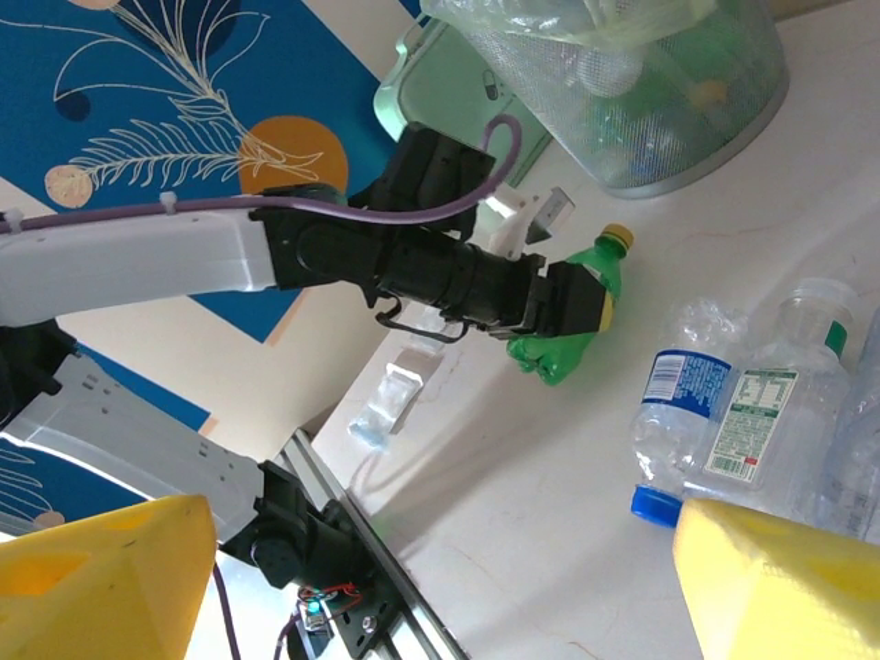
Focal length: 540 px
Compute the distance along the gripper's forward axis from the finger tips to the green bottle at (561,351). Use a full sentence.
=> Depth-wise, along the approach, the green bottle at (561,351) lies in front of the fingers by 348 mm.
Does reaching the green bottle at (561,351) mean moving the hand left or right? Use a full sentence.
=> Measured against the claw, the green bottle at (561,351) lies right.
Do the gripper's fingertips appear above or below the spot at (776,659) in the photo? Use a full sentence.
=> In the photo, the gripper's fingertips are above the spot at (776,659).
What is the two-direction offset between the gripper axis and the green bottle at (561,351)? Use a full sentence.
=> The alignment correction needed for the green bottle at (561,351) in the gripper frame is 104 mm to the right and 158 mm down.
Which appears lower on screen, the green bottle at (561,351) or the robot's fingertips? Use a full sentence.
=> In the camera image, the robot's fingertips appear lower than the green bottle at (561,351).
